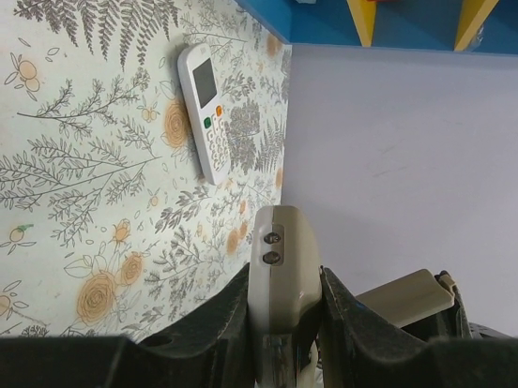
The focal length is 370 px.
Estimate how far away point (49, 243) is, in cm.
23.4
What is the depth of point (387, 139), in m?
0.702
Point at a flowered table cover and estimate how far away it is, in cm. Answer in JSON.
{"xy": [117, 236], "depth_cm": 29.6}
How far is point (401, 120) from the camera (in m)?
0.685
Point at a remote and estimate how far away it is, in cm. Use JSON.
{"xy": [194, 65], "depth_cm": 32.8}
